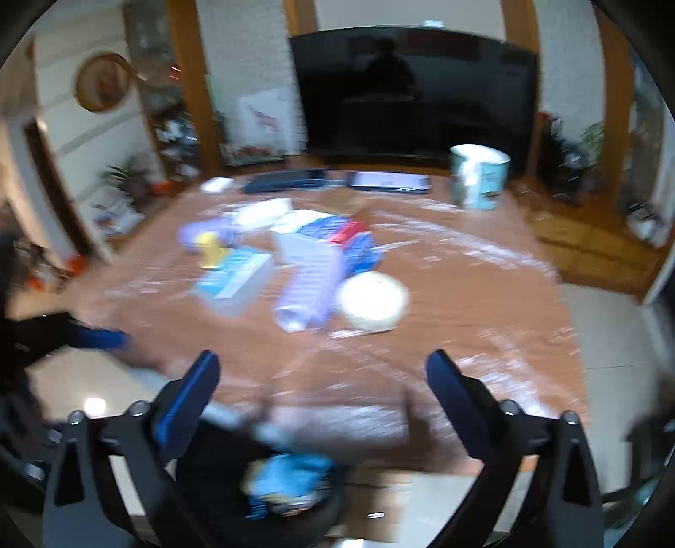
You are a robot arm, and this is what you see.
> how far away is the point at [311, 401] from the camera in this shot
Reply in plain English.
The depth of the point at [311, 401] is 0.182 m.
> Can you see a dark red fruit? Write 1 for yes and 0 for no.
0
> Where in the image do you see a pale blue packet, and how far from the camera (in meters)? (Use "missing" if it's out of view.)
[236, 280], 0.250 m
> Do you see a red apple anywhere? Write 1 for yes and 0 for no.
0
